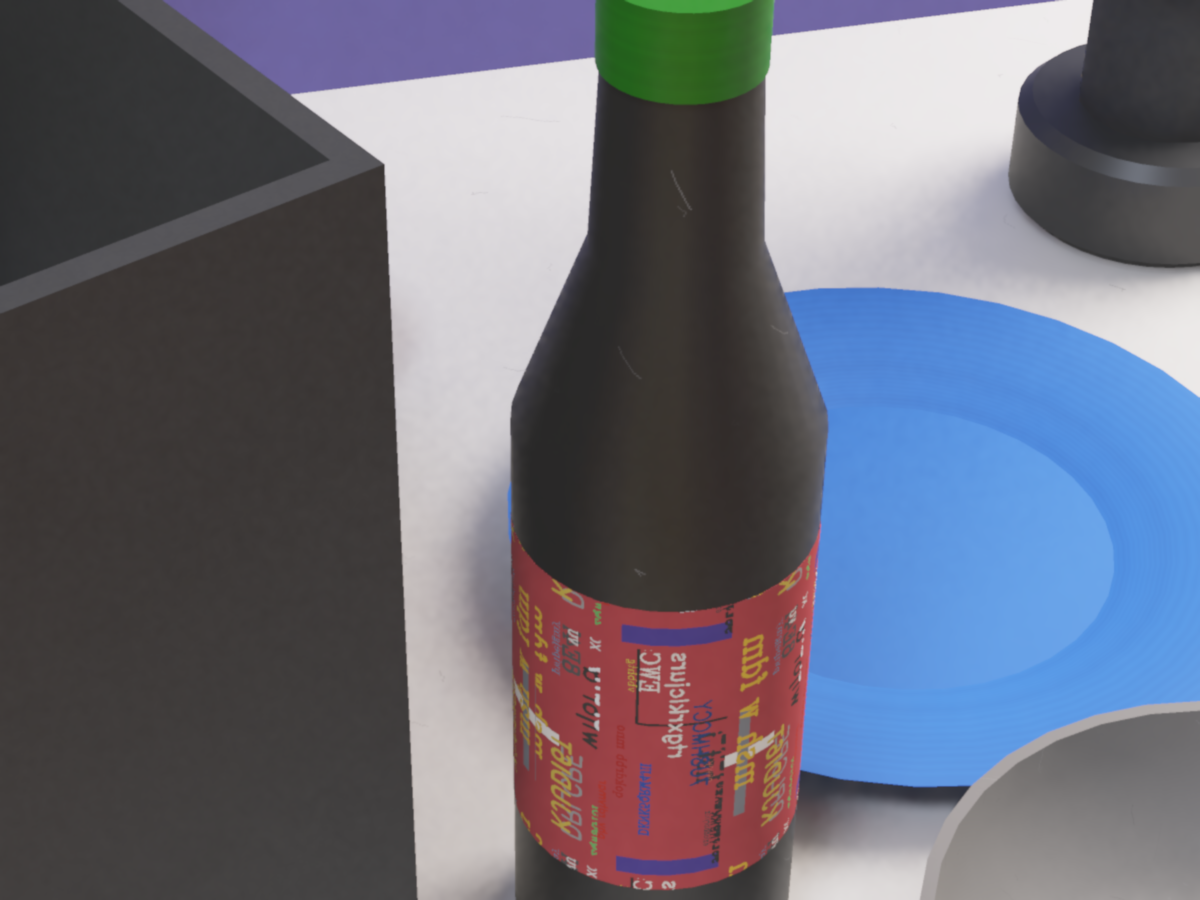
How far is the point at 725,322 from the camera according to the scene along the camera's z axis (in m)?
0.455

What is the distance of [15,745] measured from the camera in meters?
0.414

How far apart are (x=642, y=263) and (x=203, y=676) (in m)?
0.103

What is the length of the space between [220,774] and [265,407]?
0.074 metres

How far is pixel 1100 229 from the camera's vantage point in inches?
30.30

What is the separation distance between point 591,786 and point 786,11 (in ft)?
1.855

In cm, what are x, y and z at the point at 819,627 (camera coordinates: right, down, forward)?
(5.4, 4.4, 64.1)

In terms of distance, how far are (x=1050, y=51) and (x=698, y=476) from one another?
460mm

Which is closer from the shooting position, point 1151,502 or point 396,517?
point 396,517

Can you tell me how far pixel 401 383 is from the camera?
725 millimetres

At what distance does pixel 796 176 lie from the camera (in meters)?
0.814

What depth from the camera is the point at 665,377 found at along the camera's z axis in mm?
456

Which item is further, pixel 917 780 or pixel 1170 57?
pixel 1170 57

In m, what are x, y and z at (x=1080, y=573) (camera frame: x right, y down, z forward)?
(0.122, 0.031, 0.659)

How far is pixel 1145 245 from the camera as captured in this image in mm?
767

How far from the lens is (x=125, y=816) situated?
0.439m

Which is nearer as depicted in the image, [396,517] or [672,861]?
[396,517]

